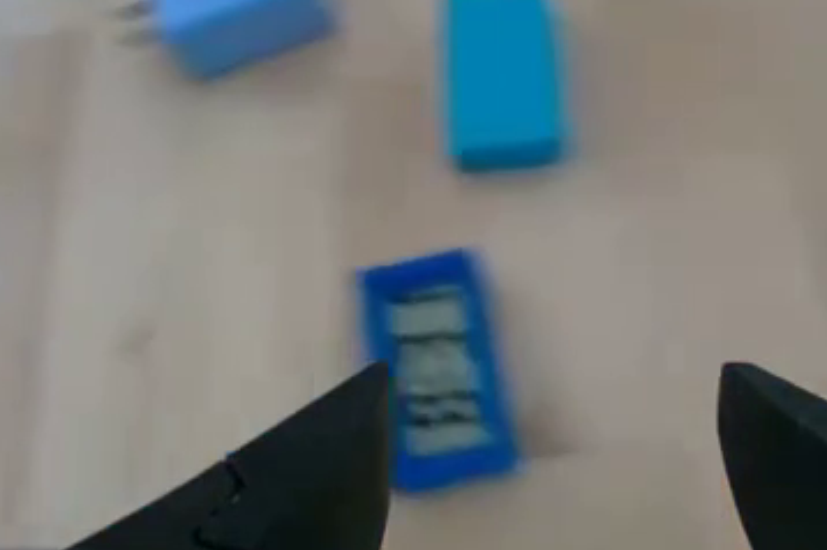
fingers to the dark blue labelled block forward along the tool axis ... 8.4 centimetres.
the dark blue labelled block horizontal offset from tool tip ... Left: 2.6 centimetres.
